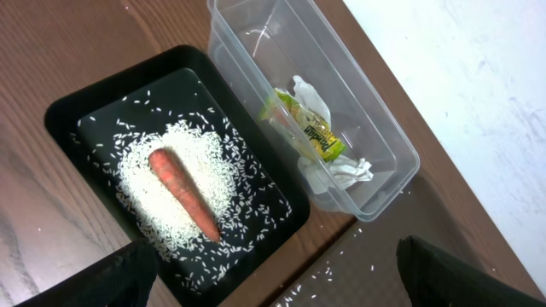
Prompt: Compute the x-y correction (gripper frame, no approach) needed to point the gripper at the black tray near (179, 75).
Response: left: 12.8 centimetres, up: 0.4 centimetres

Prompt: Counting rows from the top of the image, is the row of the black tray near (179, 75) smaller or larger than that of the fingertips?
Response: smaller

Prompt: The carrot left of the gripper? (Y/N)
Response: Y

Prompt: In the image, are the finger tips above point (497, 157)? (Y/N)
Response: N

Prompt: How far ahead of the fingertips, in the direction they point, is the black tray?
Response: 30.7 centimetres

